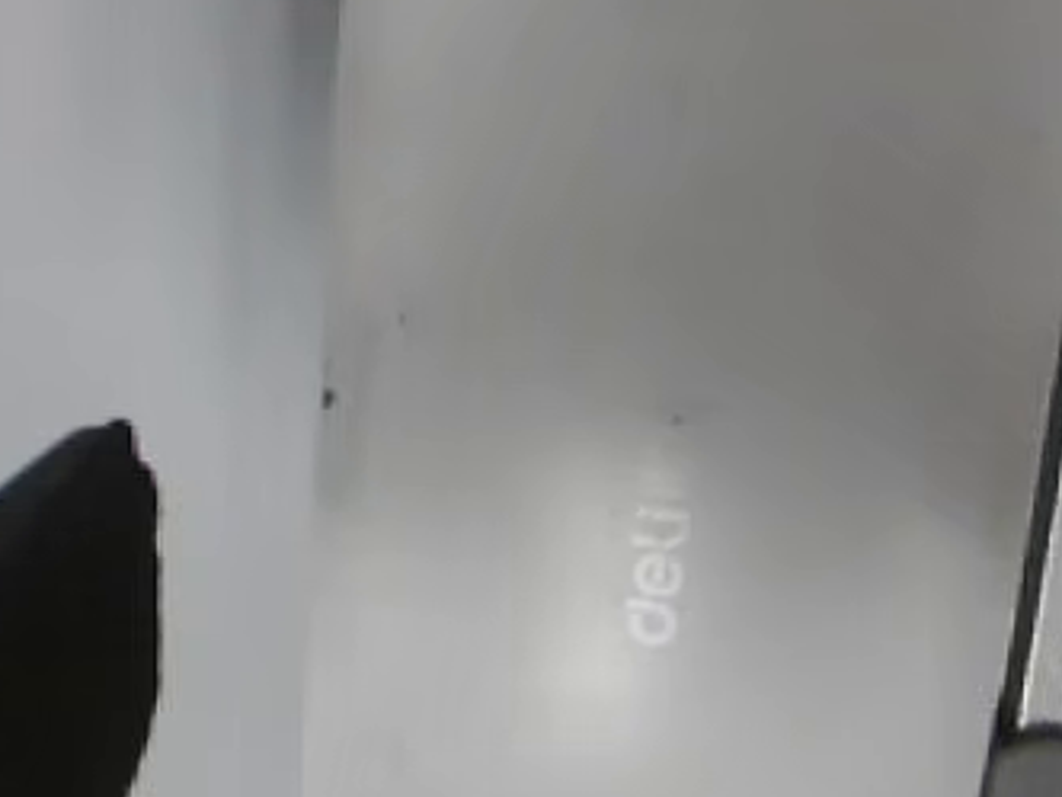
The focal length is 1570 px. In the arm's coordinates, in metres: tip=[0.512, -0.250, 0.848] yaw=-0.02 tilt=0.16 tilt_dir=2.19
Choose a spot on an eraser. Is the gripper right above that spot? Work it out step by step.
Eraser: at (698, 411)
Spot straight below the gripper: (625, 415)
Offset right in the image ~ 0.006 m
Offset up in the image ~ 0.000 m
Image right, in the arm's axes = (cos(yaw), sin(yaw)) = (cos(-0.02), sin(-0.02)) = (1.000, -0.020)
Image up, in the arm's axes = (-sin(yaw), cos(yaw)) = (0.020, 1.000)
Move = offset right * image right + offset up * image up = 0.006 * (1.000, -0.020) + 0.000 * (0.020, 1.000) = (0.006, 0.000) m
Goal = tip + move = (0.512, -0.250) + (0.006, 0.000) = (0.518, -0.250) m
Length of the move = sqrt(0.006**2 + 0.000**2) = 0.006 m
Lined up (within 0.02 m)? 0.006 < 0.02, so yes
